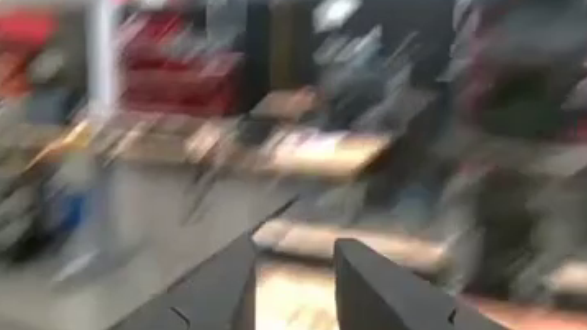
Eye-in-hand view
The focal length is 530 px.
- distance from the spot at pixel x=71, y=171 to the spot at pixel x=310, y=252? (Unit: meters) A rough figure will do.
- 3.3 m
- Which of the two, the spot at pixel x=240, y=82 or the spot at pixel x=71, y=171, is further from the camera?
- The spot at pixel x=240, y=82
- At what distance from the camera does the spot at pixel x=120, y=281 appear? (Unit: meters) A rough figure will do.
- 2.9 m
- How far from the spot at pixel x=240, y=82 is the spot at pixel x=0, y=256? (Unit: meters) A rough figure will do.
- 2.2 m
